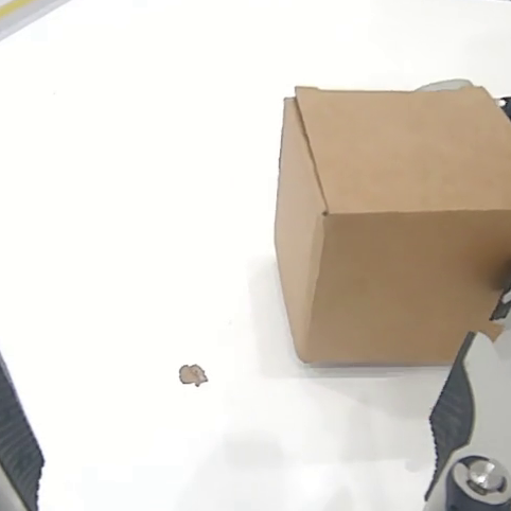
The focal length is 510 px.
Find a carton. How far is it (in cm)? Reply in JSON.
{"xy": [404, 228], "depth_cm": 16.3}
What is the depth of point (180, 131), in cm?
37.4
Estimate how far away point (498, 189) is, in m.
0.162
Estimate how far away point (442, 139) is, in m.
0.178
